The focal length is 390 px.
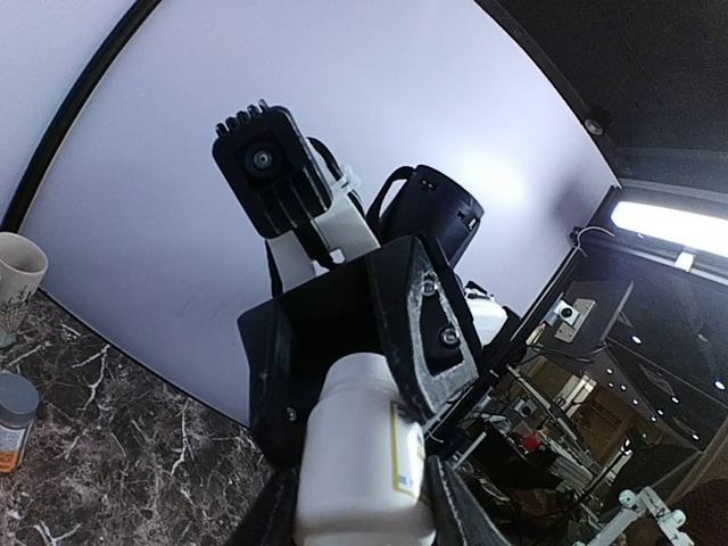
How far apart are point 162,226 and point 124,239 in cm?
7.9

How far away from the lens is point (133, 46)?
0.54 meters

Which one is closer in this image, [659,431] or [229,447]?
[229,447]

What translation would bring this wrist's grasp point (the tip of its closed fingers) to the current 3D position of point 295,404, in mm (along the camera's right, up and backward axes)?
(-26, 3, -55)

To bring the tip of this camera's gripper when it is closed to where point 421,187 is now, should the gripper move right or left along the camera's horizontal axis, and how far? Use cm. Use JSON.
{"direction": "right", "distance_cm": 4.1}

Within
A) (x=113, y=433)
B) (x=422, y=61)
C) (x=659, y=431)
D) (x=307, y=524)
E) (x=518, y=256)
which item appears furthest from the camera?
(x=659, y=431)

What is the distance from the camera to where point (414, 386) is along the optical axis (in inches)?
3.78

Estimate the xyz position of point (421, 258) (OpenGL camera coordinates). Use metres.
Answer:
(0.026, 0.006, -0.149)

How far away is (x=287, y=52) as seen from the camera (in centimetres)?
59.8

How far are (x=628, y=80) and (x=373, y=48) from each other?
9.608 feet

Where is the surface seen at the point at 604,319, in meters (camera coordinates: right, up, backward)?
(0.519, -0.092, -0.690)

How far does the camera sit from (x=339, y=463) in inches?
3.19

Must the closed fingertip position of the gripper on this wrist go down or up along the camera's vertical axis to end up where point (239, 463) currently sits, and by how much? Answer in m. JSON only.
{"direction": "down", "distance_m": 0.260}

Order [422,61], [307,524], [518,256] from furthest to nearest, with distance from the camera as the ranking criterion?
[518,256] → [422,61] → [307,524]

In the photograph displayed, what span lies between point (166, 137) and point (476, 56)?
597mm

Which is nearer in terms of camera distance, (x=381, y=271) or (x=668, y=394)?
(x=381, y=271)

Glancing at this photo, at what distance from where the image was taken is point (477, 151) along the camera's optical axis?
70.7 centimetres

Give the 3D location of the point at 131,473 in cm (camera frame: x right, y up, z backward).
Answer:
(-28.9, -25.8, -40.4)

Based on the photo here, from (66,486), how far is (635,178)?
3419mm

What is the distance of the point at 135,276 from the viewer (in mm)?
648

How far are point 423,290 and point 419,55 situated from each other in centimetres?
64.2

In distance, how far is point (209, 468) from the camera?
20.60 inches

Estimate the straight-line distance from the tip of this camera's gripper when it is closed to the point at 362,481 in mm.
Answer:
20

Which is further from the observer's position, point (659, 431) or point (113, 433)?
point (659, 431)

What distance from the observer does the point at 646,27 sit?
1772 millimetres

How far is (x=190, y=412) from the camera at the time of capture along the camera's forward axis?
0.61 metres

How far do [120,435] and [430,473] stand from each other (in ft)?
1.75
